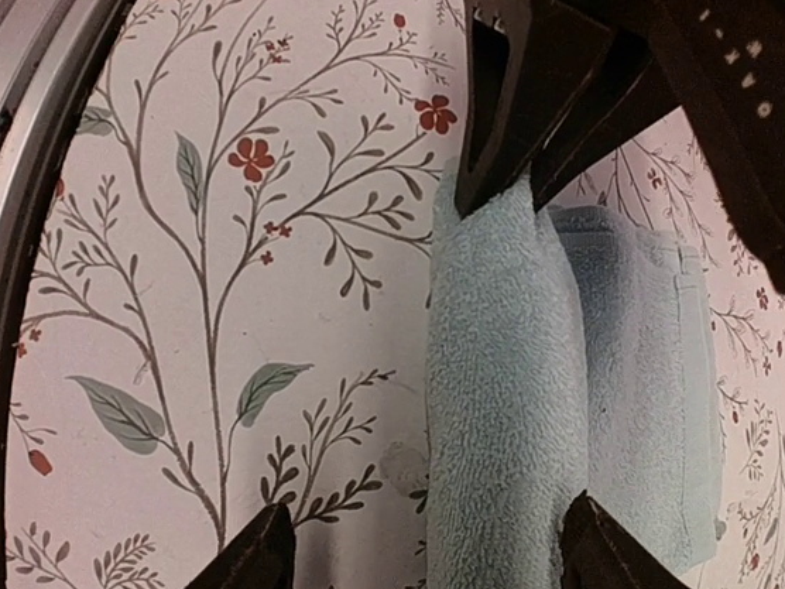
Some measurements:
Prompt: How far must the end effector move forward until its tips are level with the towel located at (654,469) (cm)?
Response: 7.0 cm in the pointing direction.

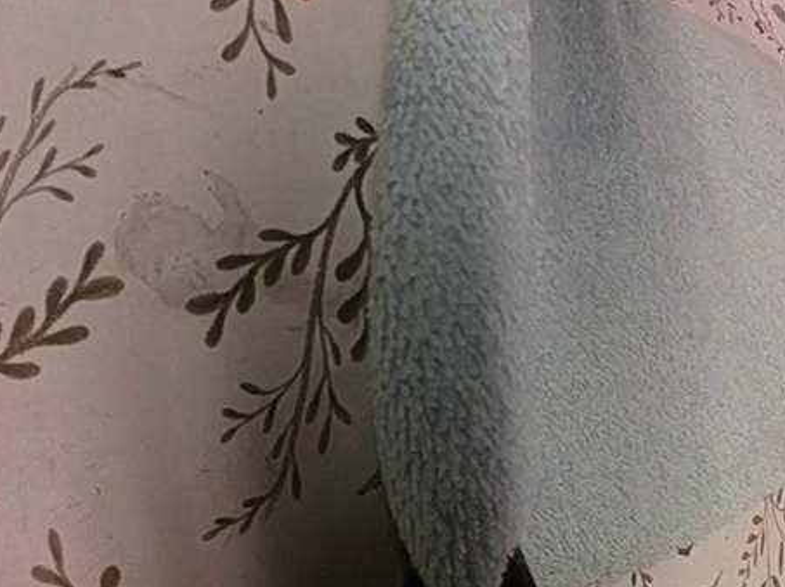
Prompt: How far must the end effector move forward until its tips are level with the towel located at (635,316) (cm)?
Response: 6.2 cm in the pointing direction.

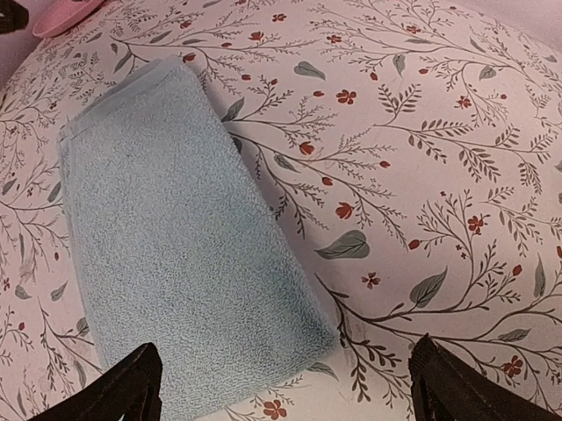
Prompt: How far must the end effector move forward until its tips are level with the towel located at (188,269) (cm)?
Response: 9.4 cm in the pointing direction.

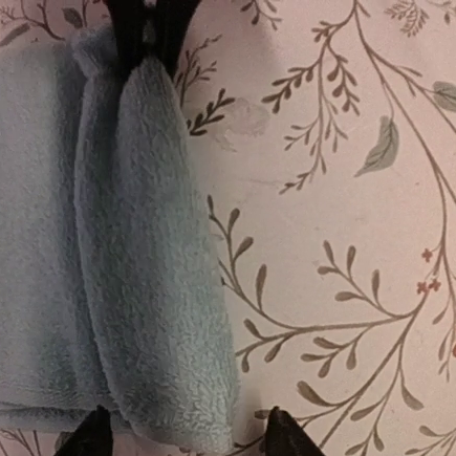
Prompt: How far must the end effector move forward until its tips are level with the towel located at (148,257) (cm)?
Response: 3.2 cm in the pointing direction.

